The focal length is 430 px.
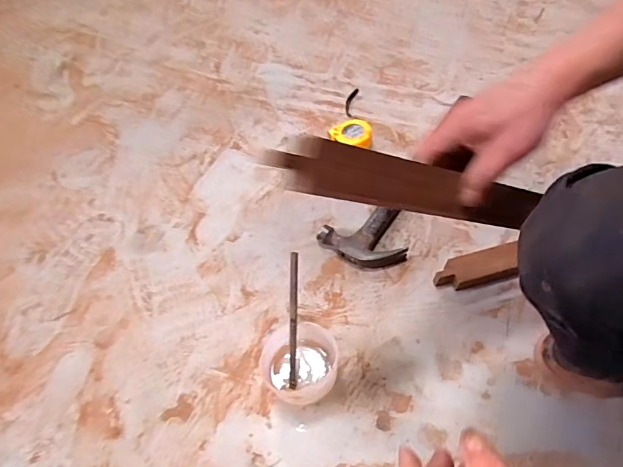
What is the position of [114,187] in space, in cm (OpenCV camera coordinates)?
(-35.6, -8.4, 77.7)

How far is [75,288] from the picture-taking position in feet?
2.227

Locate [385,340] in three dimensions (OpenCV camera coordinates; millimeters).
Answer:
(104, 151, 606)

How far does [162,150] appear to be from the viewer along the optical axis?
2.667 feet

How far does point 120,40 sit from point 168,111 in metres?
0.288

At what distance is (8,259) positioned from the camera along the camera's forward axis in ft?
2.340

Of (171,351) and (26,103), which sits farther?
(26,103)

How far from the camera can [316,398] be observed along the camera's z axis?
57.0 centimetres

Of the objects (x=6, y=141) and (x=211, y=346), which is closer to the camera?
(x=211, y=346)

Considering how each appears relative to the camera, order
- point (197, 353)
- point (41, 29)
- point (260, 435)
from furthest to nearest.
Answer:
point (41, 29), point (197, 353), point (260, 435)

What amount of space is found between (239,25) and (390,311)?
75.8 cm

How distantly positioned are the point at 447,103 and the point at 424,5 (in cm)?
31.8

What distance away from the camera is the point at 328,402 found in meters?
0.571

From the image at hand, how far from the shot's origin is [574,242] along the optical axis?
0.864 feet

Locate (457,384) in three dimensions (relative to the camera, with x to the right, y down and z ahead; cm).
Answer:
(19.5, 20.1, 57.2)

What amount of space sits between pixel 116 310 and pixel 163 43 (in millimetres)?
639

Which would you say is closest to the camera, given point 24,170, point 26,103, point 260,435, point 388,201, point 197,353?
point 388,201

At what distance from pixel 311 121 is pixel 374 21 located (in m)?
0.338

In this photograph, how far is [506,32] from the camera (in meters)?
0.941

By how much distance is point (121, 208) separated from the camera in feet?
2.473

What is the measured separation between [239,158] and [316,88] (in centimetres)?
23.1

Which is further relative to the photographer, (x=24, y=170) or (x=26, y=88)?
(x=26, y=88)

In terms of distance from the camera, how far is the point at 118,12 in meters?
1.064
